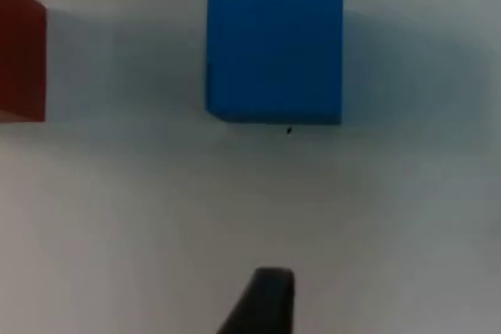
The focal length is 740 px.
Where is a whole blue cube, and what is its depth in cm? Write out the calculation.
Position in the image: (276, 44)
Edges: (207, 47), (343, 50)
Size in pixels = sqrt((343 - 207)^2 + (50 - 47)^2) = 136 px
Actual size ≈ 4.9 cm
Depth = focal length * actual size / size in pixels = 740 * 4.9 / 136 = 26.7 cm
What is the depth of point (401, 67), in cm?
31.7
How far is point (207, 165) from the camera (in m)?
0.31
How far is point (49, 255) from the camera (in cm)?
31.0
